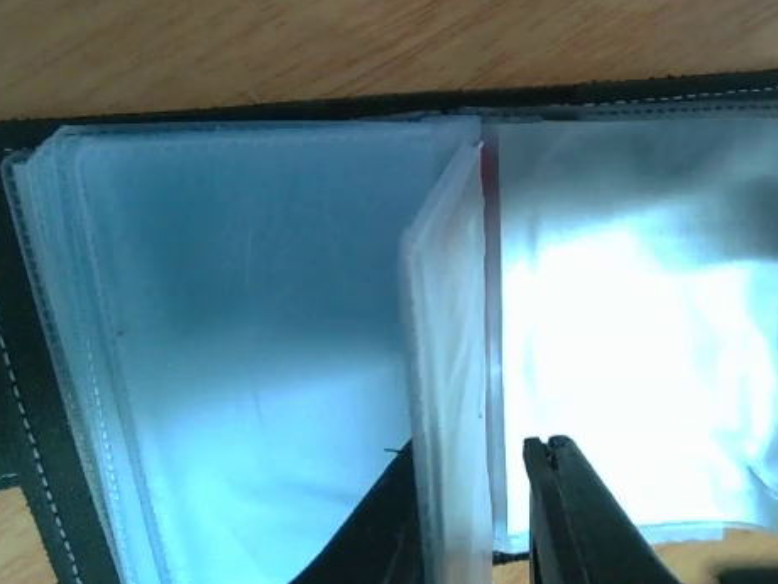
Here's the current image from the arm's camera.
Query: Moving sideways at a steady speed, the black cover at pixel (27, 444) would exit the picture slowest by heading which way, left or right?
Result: right
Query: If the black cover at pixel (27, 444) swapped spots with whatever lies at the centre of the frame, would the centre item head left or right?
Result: left
